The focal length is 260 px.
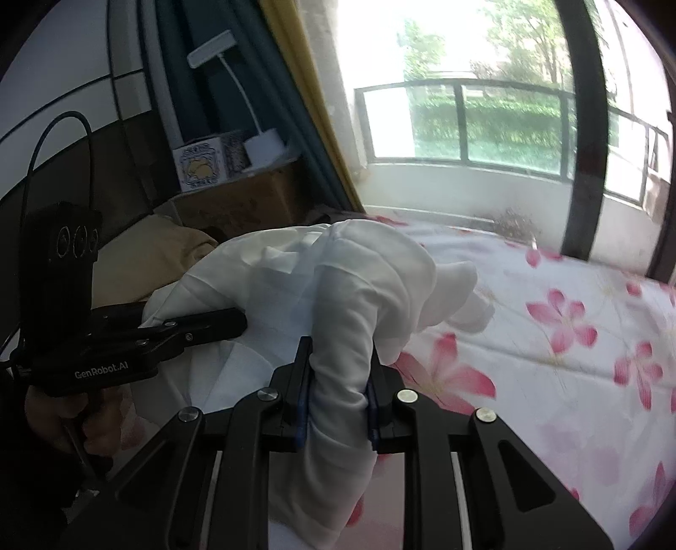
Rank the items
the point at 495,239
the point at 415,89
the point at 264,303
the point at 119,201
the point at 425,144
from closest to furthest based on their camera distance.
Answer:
the point at 264,303
the point at 495,239
the point at 119,201
the point at 415,89
the point at 425,144

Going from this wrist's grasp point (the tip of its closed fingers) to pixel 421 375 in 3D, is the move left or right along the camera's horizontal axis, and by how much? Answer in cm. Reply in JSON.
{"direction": "right", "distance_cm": 7.5}

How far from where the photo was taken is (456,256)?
0.341 metres

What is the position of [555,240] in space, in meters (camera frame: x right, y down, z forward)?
(1.430, -0.268, 1.226)

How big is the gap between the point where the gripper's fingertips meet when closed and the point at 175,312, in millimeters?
98

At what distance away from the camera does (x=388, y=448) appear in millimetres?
65

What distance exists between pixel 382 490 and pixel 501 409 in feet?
0.375

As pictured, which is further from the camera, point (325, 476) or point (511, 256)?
point (511, 256)

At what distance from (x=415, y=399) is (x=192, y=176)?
0.561 metres

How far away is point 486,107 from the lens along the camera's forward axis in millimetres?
1179

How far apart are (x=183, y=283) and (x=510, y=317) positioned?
0.990 ft

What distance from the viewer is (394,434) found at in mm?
65

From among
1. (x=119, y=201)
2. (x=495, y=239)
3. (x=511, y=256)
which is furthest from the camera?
(x=119, y=201)

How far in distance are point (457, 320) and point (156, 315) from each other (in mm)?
268

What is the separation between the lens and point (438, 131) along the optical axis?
1.485 m

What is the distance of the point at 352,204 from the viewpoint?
494 millimetres

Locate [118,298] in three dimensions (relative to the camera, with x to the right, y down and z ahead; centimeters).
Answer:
(-28.3, 2.3, 24.9)

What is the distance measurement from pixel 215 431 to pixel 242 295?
9.5 cm

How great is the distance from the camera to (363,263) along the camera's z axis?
0.318 feet

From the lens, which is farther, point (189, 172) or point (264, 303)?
point (189, 172)

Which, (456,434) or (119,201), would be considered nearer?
(456,434)

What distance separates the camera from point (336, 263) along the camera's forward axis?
0.322 feet

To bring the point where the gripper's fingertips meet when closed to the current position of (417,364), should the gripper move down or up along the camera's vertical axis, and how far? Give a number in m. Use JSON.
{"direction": "down", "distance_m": 0.040}

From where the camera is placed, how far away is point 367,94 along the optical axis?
151.1 cm

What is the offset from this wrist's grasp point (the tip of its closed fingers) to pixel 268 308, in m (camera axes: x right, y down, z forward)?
(-0.038, -0.021, 0.011)

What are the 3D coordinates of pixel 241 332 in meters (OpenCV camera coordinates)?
(-0.056, 0.030, 0.146)

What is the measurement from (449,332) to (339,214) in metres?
0.344
